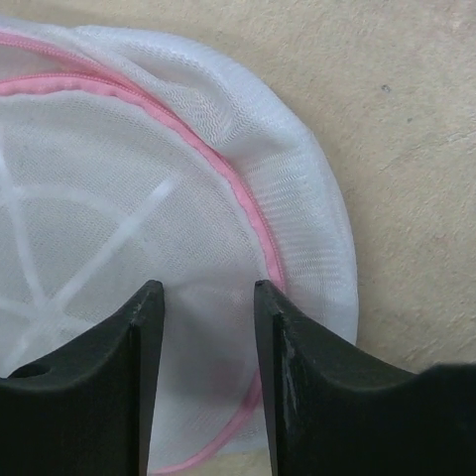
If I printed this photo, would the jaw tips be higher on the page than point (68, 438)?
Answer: Yes.
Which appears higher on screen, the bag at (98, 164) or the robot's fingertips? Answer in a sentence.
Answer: The bag at (98, 164) is higher in the image.
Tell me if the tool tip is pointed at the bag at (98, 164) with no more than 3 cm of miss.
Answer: No.
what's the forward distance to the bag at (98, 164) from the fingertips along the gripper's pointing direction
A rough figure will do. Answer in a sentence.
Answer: Counting only the direction the gripper points, the bag at (98, 164) is ahead of the jaw tips by 3 cm.
